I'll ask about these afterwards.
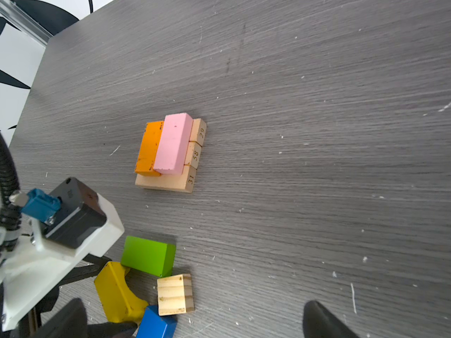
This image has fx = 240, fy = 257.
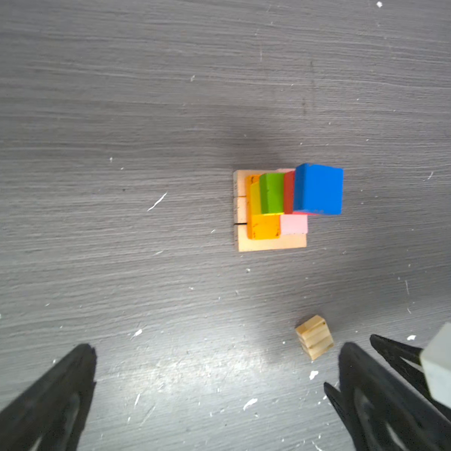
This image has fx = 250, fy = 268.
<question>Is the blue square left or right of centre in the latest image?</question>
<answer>Right</answer>
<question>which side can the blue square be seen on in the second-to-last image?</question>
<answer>Left</answer>
